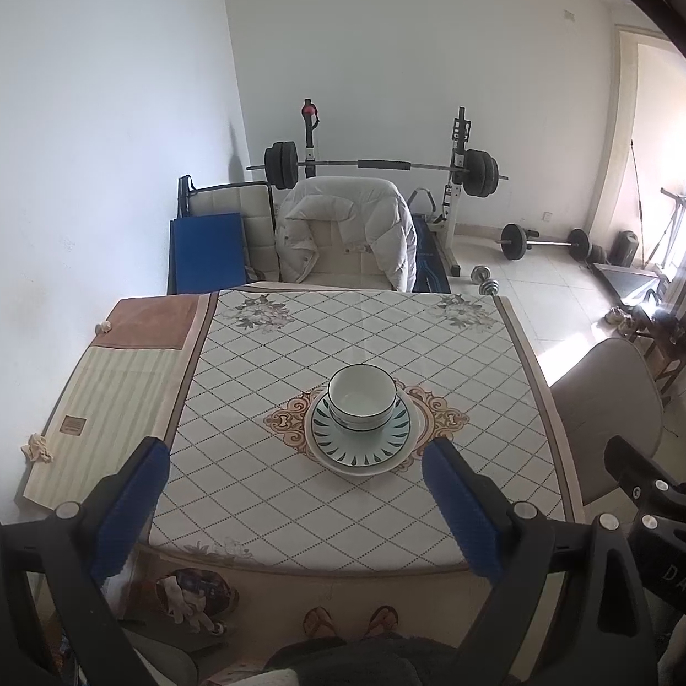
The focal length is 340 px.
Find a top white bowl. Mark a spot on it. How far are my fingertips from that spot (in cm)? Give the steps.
Where the fingertips would meet: pixel (293, 432), depth: about 13.1 cm
Top white bowl: pixel (360, 391), depth: about 56.4 cm
Ahead = object depth - fingertip depth = 56.4 - 13.1 = 43.3 cm
Right of the fingertips: about 11.3 cm
Down from the fingertips: about 4.5 cm
Total distance = sqrt(ahead^2 + right^2 + down^2) = sqrt(43.3^2 + 11.3^2 + 4.5^2) = 45.0 cm
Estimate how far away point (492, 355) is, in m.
0.72
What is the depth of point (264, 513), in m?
0.54
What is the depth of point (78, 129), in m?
0.66
